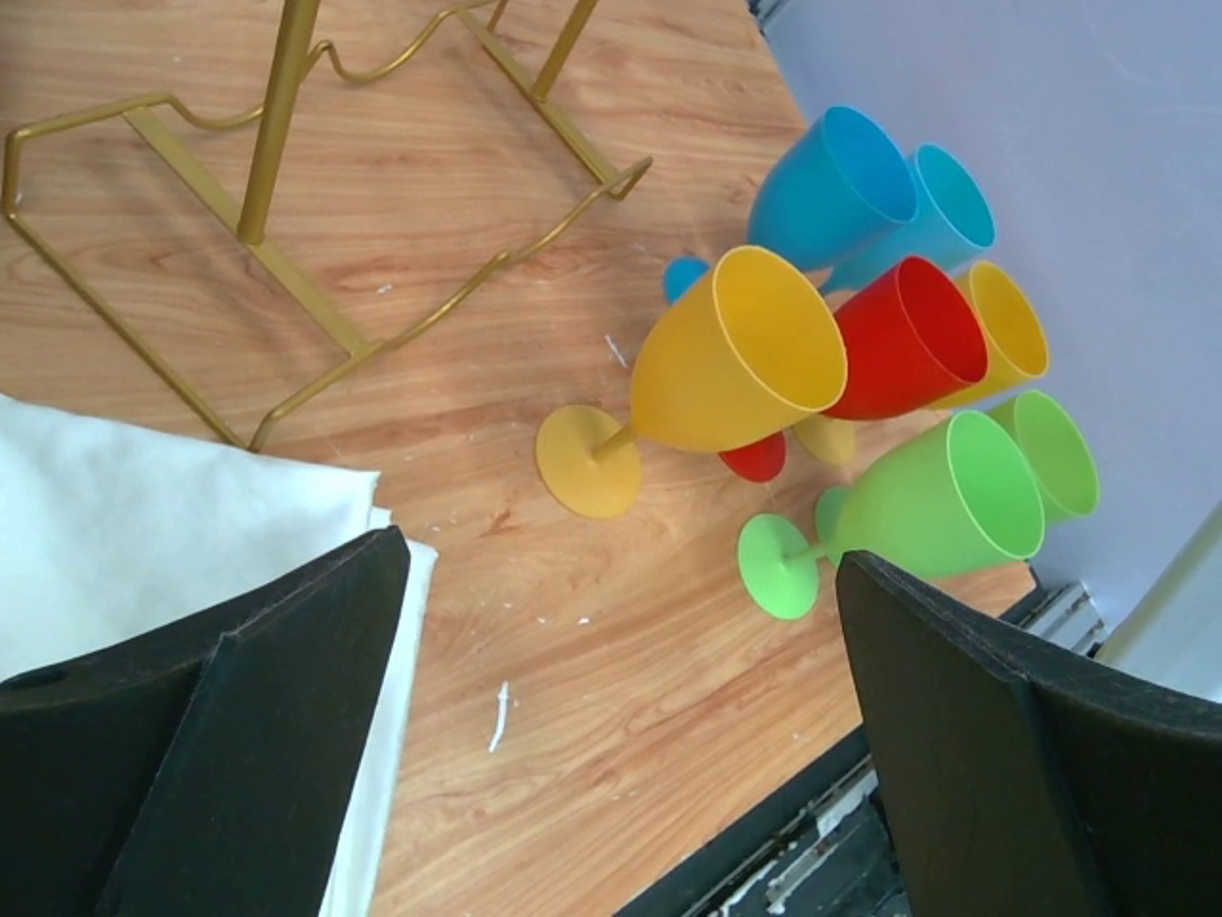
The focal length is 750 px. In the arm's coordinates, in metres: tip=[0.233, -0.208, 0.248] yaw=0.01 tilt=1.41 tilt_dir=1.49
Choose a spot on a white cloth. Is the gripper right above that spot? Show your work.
White cloth: pixel (134, 526)
Spot straight below the gripper: (333, 725)
Error right in the picture: about -0.096 m
Error up in the picture: about 0.062 m
Picture right, in the arm's axes = (cos(yaw), sin(yaw)) = (cos(0.01), sin(0.01)) = (1.000, 0.010)
Picture up, in the arm's axes = (-sin(yaw), cos(yaw)) = (-0.010, 1.000)
Move = error right * picture right + error up * picture up = -0.096 * (1.000, 0.010) + 0.062 * (-0.010, 1.000) = (-0.097, 0.061) m
Goal = tip + move = (0.233, -0.208) + (-0.097, 0.061) = (0.136, -0.147) m
Length of the move = sqrt((-0.097)^2 + 0.061^2) = 0.115 m
Lined up (within 0.02 m)? 0.115 >= 0.02, so no
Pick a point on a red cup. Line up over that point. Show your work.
Red cup: pixel (913, 339)
Spot straight below the gripper: (333, 725)
Error right in the picture: about 0.221 m
Error up in the picture: about 0.202 m
Picture right, in the arm's axes = (cos(yaw), sin(yaw)) = (cos(0.01), sin(0.01)) = (1.000, 0.010)
Picture up, in the arm's axes = (-sin(yaw), cos(yaw)) = (-0.010, 1.000)
Move = error right * picture right + error up * picture up = 0.221 * (1.000, 0.010) + 0.202 * (-0.010, 1.000) = (0.219, 0.204) m
Goal = tip + move = (0.233, -0.208) + (0.219, 0.204) = (0.452, -0.004) m
Length of the move = sqrt(0.219^2 + 0.204^2) = 0.299 m
Lined up before moving (within 0.02 m)? 0.299 >= 0.02, so no
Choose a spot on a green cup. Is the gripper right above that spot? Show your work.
Green cup: pixel (1054, 447)
Spot straight below the gripper: (333, 725)
Error right in the picture: about 0.370 m
Error up in the picture: about 0.190 m
Picture right, in the arm's axes = (cos(yaw), sin(yaw)) = (cos(0.01), sin(0.01)) = (1.000, 0.010)
Picture up, in the arm's axes = (-sin(yaw), cos(yaw)) = (-0.010, 1.000)
Move = error right * picture right + error up * picture up = 0.370 * (1.000, 0.010) + 0.190 * (-0.010, 1.000) = (0.368, 0.194) m
Goal = tip + move = (0.233, -0.208) + (0.368, 0.194) = (0.601, -0.014) m
Length of the move = sqrt(0.368^2 + 0.194^2) = 0.416 m
Lined up (within 0.02 m)? 0.416 >= 0.02, so no
